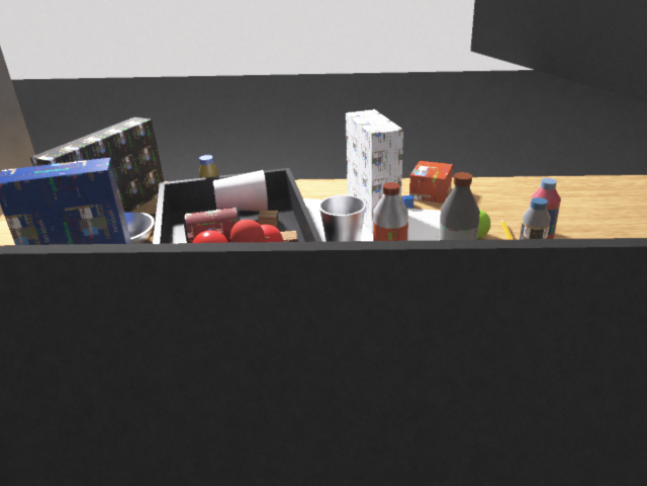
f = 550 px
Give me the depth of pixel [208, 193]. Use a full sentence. In this image, the depth of pixel [208, 193] is roughly 1.3 m.
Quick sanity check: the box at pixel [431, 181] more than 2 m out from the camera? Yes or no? no
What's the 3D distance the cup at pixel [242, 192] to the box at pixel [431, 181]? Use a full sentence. Taking depth into account, the cup at pixel [242, 192] and the box at pixel [431, 181] are 0.4 m apart.
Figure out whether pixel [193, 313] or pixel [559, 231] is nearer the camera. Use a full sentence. Between pixel [193, 313] and pixel [559, 231], the nearer to the camera turns out to be pixel [193, 313].
